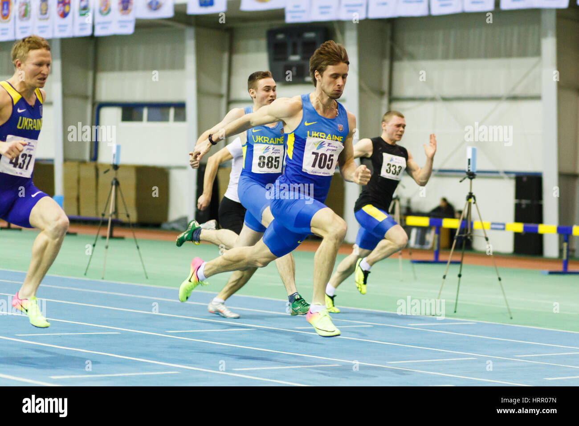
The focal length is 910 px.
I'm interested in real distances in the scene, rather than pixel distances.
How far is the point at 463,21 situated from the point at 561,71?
2.94 m

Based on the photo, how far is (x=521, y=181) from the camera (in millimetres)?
21359

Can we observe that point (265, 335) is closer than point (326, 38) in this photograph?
Yes

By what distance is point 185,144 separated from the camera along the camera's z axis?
27.2m

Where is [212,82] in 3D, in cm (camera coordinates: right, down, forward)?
(-224, -381, 2648)

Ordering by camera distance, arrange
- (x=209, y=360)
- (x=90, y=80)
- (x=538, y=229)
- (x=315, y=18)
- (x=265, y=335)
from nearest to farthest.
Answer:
1. (x=209, y=360)
2. (x=265, y=335)
3. (x=538, y=229)
4. (x=315, y=18)
5. (x=90, y=80)

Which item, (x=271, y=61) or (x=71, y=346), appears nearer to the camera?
(x=71, y=346)

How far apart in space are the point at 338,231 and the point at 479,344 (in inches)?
81.4

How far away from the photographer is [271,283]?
1364cm

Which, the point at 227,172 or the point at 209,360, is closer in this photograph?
the point at 209,360

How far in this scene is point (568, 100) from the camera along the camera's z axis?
2134 cm

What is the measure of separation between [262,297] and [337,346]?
4.07 m

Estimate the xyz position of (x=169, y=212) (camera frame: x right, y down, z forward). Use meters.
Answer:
(-3.73, -0.01, 28.08)

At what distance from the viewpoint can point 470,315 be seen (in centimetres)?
1043

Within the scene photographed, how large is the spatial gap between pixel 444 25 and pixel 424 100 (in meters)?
1.96

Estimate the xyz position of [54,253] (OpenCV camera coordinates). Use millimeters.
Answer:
(-1782, 305, 6863)

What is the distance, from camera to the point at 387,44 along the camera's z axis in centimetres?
2369

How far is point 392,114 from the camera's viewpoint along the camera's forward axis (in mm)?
10883

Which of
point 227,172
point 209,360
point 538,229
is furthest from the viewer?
point 227,172

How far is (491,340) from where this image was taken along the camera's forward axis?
8.38 meters

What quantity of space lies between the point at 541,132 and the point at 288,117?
15656 millimetres

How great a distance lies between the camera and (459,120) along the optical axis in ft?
74.9

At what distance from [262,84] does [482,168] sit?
579 inches
